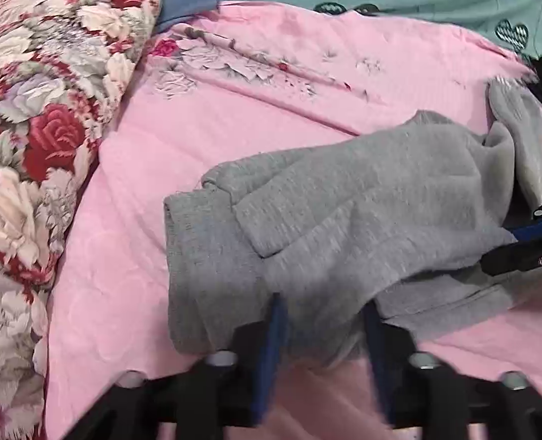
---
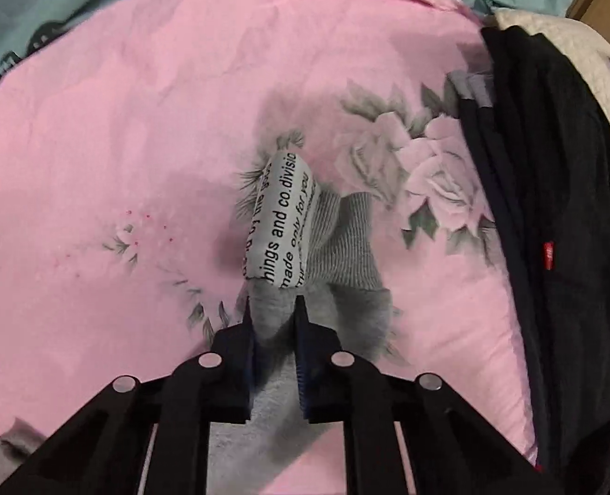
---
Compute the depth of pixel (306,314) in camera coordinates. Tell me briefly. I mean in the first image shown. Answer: Somewhere near 0.124 m.
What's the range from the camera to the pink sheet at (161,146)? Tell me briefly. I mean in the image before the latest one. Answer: Close to 0.285 m.
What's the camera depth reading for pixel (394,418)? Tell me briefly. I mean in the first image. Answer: Approximately 0.060 m.
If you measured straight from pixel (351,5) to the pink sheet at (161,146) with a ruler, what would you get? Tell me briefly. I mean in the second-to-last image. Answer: My estimate is 0.540 m.
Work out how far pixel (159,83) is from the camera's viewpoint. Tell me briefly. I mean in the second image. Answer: Approximately 0.176 m.
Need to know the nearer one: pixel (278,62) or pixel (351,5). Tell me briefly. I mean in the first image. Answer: Pixel (278,62) is closer.
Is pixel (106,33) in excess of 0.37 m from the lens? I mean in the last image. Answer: Nope
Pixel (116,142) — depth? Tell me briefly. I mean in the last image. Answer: 0.171 m or so.
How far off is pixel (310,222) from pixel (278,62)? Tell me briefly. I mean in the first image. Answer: I get 0.303 m.
